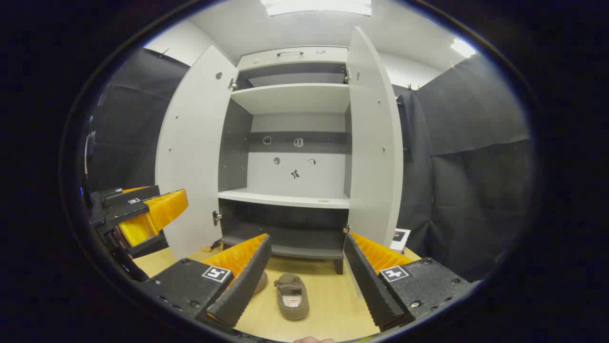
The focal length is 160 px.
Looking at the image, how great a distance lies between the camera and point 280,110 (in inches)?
26.66

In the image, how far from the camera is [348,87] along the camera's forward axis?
0.422 metres

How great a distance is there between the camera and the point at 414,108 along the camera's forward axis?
0.864m

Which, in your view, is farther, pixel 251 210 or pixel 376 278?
pixel 251 210

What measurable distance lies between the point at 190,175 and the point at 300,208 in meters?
0.499

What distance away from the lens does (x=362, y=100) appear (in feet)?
0.975

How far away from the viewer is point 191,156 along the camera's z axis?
1.118ft

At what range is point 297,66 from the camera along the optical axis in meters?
0.484

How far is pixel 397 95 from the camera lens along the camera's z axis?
35.11 inches

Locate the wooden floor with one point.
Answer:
(333,309)

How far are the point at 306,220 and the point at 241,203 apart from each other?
1.046 ft

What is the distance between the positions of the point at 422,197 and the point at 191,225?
1299mm

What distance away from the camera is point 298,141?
70.9cm

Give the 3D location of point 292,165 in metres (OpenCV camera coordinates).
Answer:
(-0.060, -0.054, 0.717)

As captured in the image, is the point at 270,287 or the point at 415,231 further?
the point at 415,231

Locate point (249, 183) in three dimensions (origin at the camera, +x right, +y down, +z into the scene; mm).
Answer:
(-287, 46, 744)

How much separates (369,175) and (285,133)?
1.787 ft

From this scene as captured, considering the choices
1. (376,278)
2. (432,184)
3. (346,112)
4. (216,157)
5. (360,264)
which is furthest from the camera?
(432,184)
